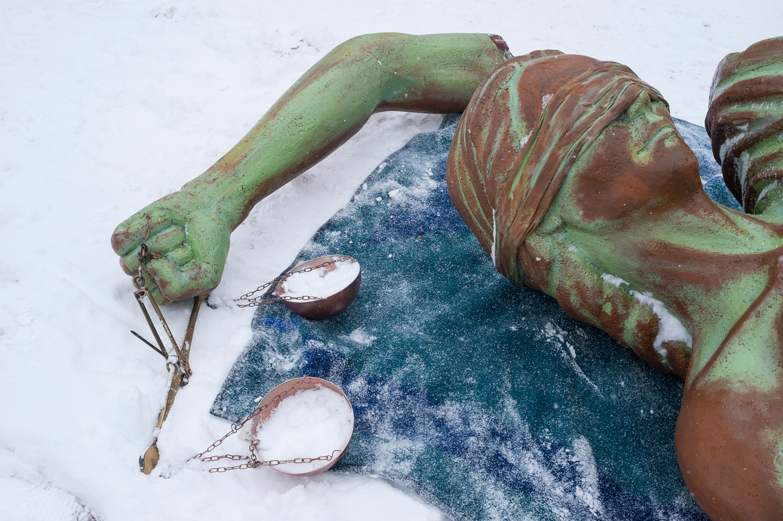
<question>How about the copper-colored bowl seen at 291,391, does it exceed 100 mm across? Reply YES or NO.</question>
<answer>YES</answer>
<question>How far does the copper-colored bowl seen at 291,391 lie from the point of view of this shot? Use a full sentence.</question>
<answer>Measured from the camera, the copper-colored bowl seen at 291,391 is 129.9 cm away.</answer>
